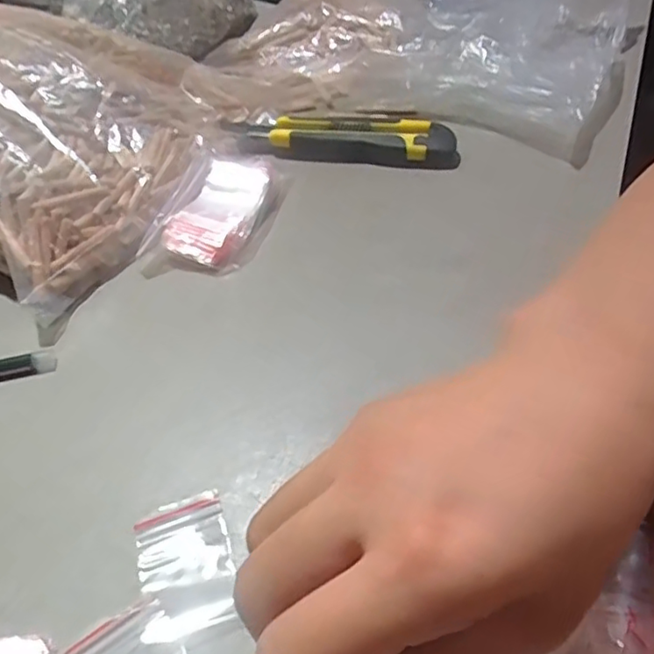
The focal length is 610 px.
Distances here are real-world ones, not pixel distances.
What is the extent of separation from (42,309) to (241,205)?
0.141 metres

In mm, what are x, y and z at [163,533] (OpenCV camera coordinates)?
(-72, 91, 269)

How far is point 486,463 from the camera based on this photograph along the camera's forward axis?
0.509 ft

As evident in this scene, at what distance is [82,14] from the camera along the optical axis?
590 millimetres

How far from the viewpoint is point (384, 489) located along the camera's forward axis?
0.152 metres

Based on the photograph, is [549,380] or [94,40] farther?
[94,40]

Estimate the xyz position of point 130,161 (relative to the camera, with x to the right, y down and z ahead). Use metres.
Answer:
(-0.140, -0.118, 0.433)

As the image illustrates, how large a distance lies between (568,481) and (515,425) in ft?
0.062

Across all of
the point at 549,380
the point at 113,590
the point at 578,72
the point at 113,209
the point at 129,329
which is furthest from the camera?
the point at 578,72

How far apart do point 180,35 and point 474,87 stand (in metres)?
0.314

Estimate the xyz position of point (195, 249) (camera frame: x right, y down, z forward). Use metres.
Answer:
(-0.085, -0.050, 0.390)

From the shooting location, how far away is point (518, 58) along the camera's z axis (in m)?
0.499

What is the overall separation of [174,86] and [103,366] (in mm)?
278

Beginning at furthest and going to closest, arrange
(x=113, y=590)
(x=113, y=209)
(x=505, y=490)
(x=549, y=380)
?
(x=113, y=209) > (x=113, y=590) > (x=549, y=380) > (x=505, y=490)

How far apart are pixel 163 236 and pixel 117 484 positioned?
168 millimetres

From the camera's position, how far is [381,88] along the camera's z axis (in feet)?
1.741

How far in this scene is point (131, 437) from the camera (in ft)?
1.034

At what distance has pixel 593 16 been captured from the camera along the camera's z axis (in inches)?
23.03

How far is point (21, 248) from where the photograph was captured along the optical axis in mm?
374

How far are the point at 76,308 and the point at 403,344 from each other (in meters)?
0.205

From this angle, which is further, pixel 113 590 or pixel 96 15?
pixel 96 15

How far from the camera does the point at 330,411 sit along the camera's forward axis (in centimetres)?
30.9
